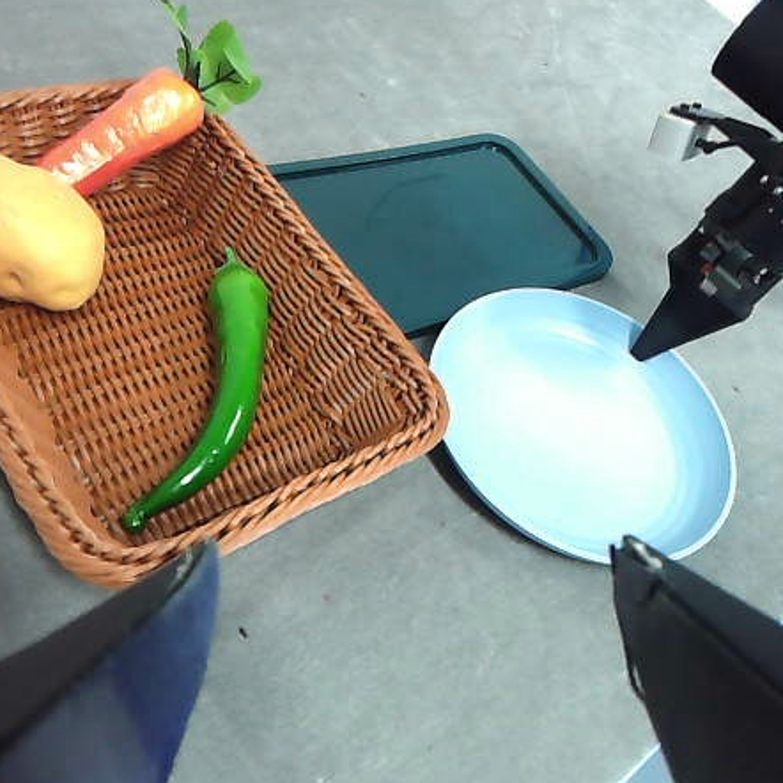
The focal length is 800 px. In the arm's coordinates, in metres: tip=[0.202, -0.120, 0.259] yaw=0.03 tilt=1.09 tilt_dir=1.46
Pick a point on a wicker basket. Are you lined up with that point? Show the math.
Wicker basket: pixel (355, 356)
Spot straight below the gripper: below the picture
Offset right in the picture: about 0.018 m
Offset up in the picture: about 0.242 m
Picture right, in the arm's axes = (cos(yaw), sin(yaw)) = (cos(0.03), sin(0.03)) = (1.000, 0.030)
Picture up, in the arm's axes = (-sin(yaw), cos(yaw)) = (-0.030, 1.000)
Move = offset right * picture right + offset up * picture up = 0.018 * (1.000, 0.030) + 0.242 * (-0.030, 1.000) = (0.011, 0.243) m
Target = tip + move = (0.202, -0.120) + (0.011, 0.243) = (0.213, 0.123) m
Distance to move = sqrt(0.011^2 + 0.243^2) = 0.243 m
Lined up (within 0.02 m)? 0.243 >= 0.02, so no
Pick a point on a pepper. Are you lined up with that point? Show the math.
Pepper: pixel (220, 394)
Spot straight below the gripper: below the picture
Offset right in the picture: about -0.047 m
Offset up in the picture: about 0.206 m
Picture right, in the arm's axes = (cos(yaw), sin(yaw)) = (cos(0.03), sin(0.03)) = (1.000, 0.030)
Picture up, in the arm's axes = (-sin(yaw), cos(yaw)) = (-0.030, 1.000)
Move = offset right * picture right + offset up * picture up = -0.047 * (1.000, 0.030) + 0.206 * (-0.030, 1.000) = (-0.053, 0.205) m
Target = tip + move = (0.202, -0.120) + (-0.053, 0.205) = (0.149, 0.085) m
Distance to move = sqrt((-0.053)^2 + 0.205^2) = 0.212 m
Lined up (within 0.02 m)? 0.212 >= 0.02, so no
